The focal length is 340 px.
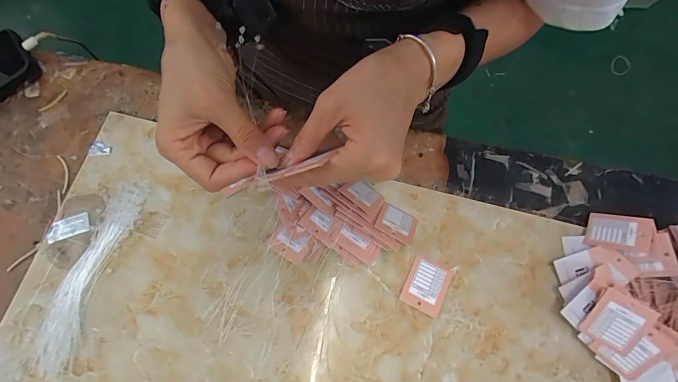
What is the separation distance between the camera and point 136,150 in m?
0.360

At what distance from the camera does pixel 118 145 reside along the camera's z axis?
1.181ft

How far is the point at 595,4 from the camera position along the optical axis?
26.1 centimetres

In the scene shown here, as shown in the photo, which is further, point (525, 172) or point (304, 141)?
point (525, 172)

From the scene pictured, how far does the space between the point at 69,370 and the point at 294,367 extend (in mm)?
198

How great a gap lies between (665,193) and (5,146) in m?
0.763

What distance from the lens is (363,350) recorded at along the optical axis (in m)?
0.318

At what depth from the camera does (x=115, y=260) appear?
12.72 inches

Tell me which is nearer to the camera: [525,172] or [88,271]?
[88,271]

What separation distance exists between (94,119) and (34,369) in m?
0.252

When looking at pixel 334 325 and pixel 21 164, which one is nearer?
pixel 334 325

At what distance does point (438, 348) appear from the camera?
0.323 metres

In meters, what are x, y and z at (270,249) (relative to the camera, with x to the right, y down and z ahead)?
(-0.067, 0.057, 0.331)

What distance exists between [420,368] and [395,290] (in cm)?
7.3

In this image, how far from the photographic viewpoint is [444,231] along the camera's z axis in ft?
1.173

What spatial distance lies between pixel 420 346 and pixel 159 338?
0.243m

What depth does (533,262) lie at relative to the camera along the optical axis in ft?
1.164

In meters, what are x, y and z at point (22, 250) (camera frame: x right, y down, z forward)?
(-0.318, 0.060, 0.334)

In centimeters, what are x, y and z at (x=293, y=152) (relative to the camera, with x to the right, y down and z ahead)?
(-3.3, -2.8, 24.0)

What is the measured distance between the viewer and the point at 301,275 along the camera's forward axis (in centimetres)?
33.4

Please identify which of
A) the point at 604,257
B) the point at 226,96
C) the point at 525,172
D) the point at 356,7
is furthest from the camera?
the point at 525,172

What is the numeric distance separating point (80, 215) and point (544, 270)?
1.559 ft

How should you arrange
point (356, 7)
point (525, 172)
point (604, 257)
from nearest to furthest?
point (356, 7), point (604, 257), point (525, 172)
